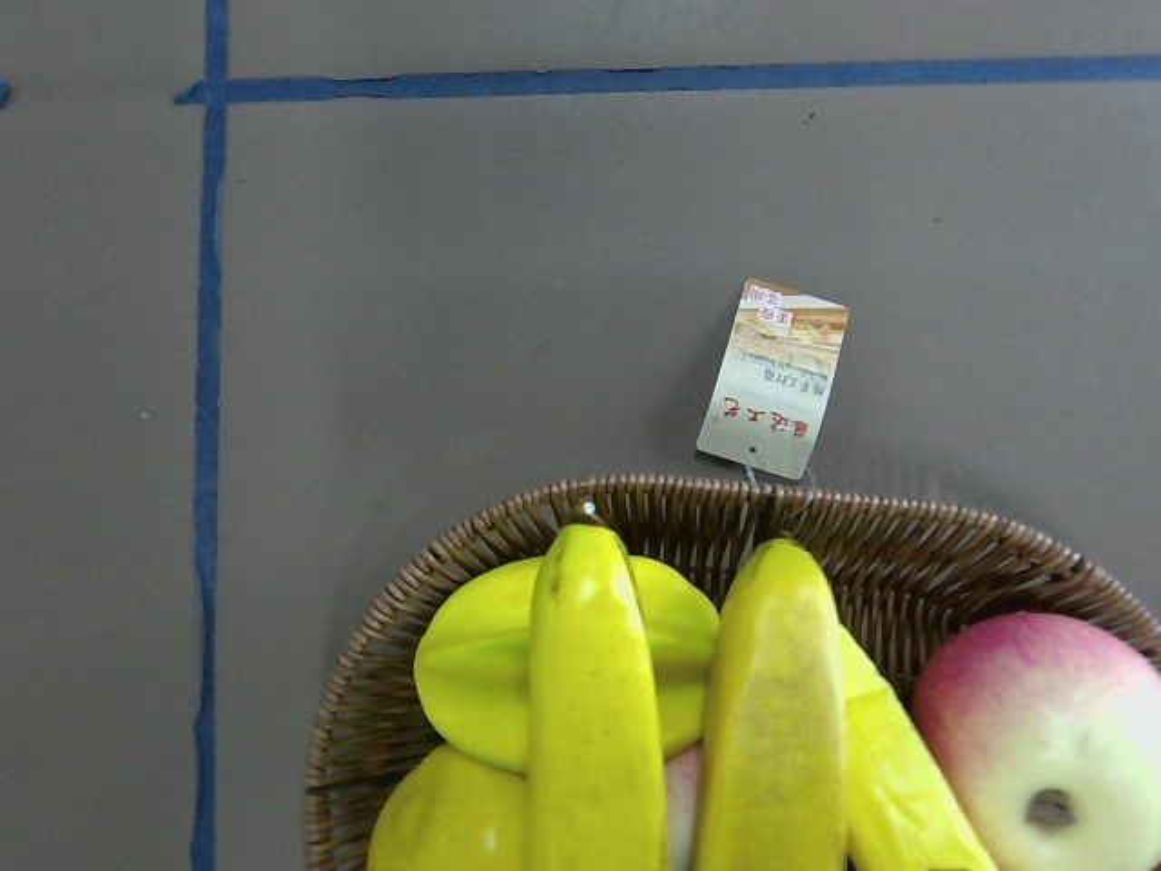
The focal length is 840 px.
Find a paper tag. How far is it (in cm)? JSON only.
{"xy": [775, 376], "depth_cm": 32.3}
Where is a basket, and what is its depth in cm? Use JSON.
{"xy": [917, 570], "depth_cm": 30.6}
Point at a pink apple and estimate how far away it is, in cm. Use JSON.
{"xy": [1038, 706], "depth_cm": 24.5}
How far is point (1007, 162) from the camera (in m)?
0.33
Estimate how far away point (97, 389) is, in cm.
34.2
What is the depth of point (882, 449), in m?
0.33
